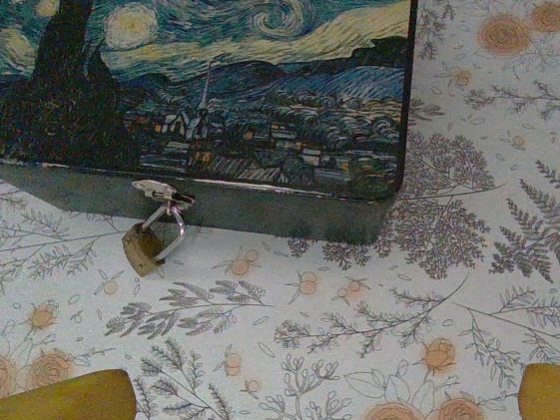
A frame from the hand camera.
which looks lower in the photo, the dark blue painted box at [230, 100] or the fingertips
The fingertips are lower in the photo.

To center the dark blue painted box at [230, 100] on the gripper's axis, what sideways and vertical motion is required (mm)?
Move 47 mm to the left and 52 mm up.

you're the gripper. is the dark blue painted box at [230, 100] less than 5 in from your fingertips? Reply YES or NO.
NO.

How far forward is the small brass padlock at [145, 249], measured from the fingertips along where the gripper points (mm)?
148 mm or so.

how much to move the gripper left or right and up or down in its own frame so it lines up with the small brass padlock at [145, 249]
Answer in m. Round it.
In the gripper's frame, pointing the fingers straight at the small brass padlock at [145, 249] calls for a shift of 0.11 m to the left and 0.04 m down.

